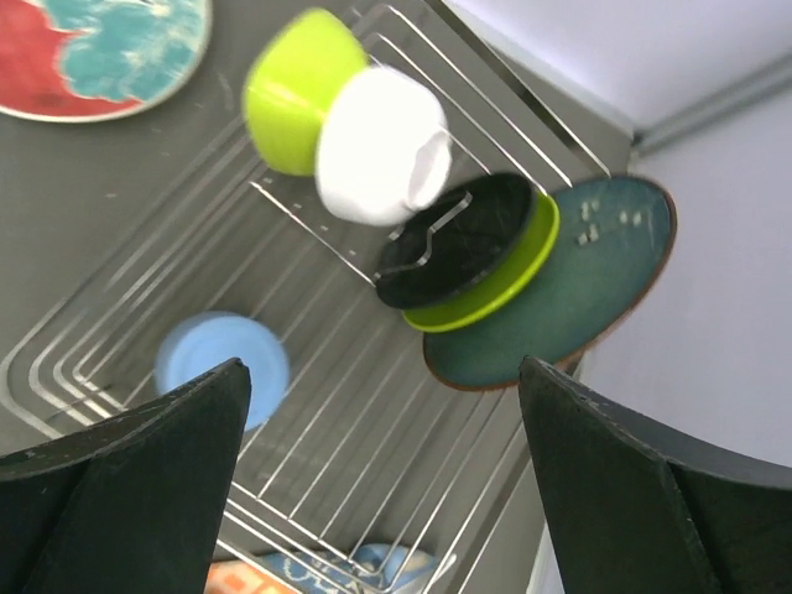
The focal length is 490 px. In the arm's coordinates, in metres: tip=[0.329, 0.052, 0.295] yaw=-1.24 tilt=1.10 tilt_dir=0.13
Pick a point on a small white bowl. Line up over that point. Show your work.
Small white bowl: pixel (384, 155)
Where the gripper would land: (263, 383)
Offset right in the picture ≈ 0.046 m
Offset up in the picture ≈ 0.139 m
Picture right, in the arm's axes = (cos(yaw), sin(yaw)) = (cos(-1.24), sin(-1.24)) = (0.325, -0.946)
Picture up, in the arm's axes = (-sin(yaw), cos(yaw)) = (0.946, 0.325)
Move = offset right · picture right + offset up · picture up = 0.046 · (0.325, -0.946) + 0.139 · (0.946, 0.325) = (0.146, 0.002) m
New position = tip + move = (0.329, 0.052) + (0.146, 0.002) = (0.475, 0.054) m
Distance to move = √(0.146² + 0.002²) = 0.146 m
Lined up already (within 0.02 m)? 0.146 ≥ 0.02, so no
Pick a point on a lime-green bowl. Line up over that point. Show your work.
Lime-green bowl: pixel (463, 309)
Where the gripper would land: (263, 383)
Offset right in the picture ≈ 0.119 m
Offset up in the picture ≈ 0.050 m
Picture right, in the arm's axes = (cos(yaw), sin(yaw)) = (cos(-1.24), sin(-1.24)) = (0.325, -0.946)
Picture up, in the arm's axes = (-sin(yaw), cos(yaw)) = (0.946, 0.325)
Move = offset right · picture right + offset up · picture up = 0.119 · (0.325, -0.946) + 0.050 · (0.946, 0.325) = (0.086, -0.096) m
New position = tip + move = (0.329, 0.052) + (0.086, -0.096) = (0.415, -0.044) m
Distance to move = √(0.086² + (-0.096)²) = 0.129 m
Lined up already (within 0.02 m)? 0.129 ≥ 0.02, so no
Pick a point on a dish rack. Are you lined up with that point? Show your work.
Dish rack: pixel (373, 454)
Where the gripper would land: (263, 383)
Offset right in the picture ≈ 0.097 m
Offset up in the picture ≈ -0.061 m
Picture right, in the arm's axes = (cos(yaw), sin(yaw)) = (cos(-1.24), sin(-1.24)) = (0.325, -0.946)
Picture up, in the arm's axes = (-sin(yaw), cos(yaw)) = (0.946, 0.325)
Move = offset right · picture right + offset up · picture up = 0.097 · (0.325, -0.946) + (-0.061) · (0.946, 0.325) = (-0.026, -0.112) m
New position = tip + move = (0.329, 0.052) + (-0.026, -0.112) = (0.303, -0.060) m
Distance to move = √((-0.026)² + (-0.112)²) = 0.115 m
Lined up (within 0.02 m)? 0.115 ≥ 0.02, so no
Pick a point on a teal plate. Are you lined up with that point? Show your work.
Teal plate: pixel (614, 244)
Where the gripper would land: (263, 383)
Offset right in the picture ≈ 0.213 m
Offset up in the picture ≈ 0.096 m
Picture right, in the arm's axes = (cos(yaw), sin(yaw)) = (cos(-1.24), sin(-1.24)) = (0.325, -0.946)
Picture up, in the arm's axes = (-sin(yaw), cos(yaw)) = (0.946, 0.325)
Move = offset right · picture right + offset up · picture up = 0.213 · (0.325, -0.946) + 0.096 · (0.946, 0.325) = (0.160, -0.170) m
New position = tip + move = (0.329, 0.052) + (0.160, -0.170) = (0.489, -0.118) m
Distance to move = √(0.160² + (-0.170)²) = 0.233 m
Lined up (within 0.02 m)? 0.233 ≥ 0.02, so no
